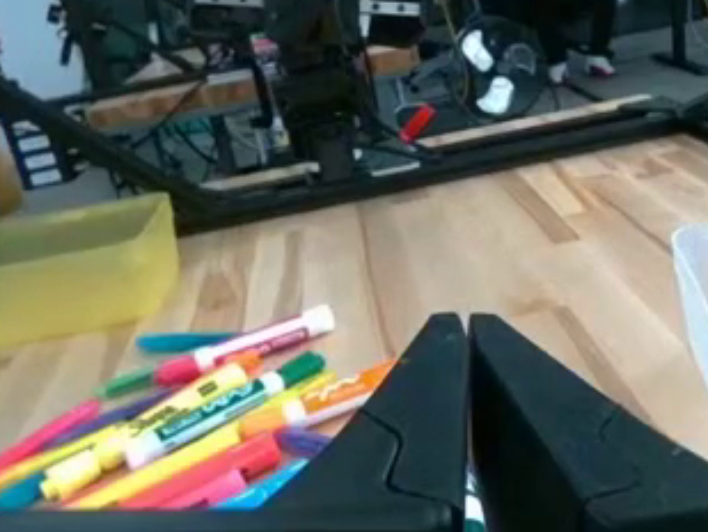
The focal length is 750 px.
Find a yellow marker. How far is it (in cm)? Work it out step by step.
Pixel: (81, 468)
Edges: (41, 492), (255, 368)
Size in pixels = √((255 − 41)² + (492 − 368)²) = 247 px
Actual size ≈ 13.5 cm
Depth = focal length × actual size / size in pixels = 750 × 13.5 / 247 = 41.0 cm
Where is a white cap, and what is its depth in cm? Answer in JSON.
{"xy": [321, 315], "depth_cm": 50.3}
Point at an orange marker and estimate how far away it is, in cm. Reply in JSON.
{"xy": [280, 416], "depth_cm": 41.0}
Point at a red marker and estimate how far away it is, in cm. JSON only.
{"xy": [85, 411], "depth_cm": 44.4}
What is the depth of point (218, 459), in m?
0.382
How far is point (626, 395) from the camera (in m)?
0.377
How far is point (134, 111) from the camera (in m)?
1.751
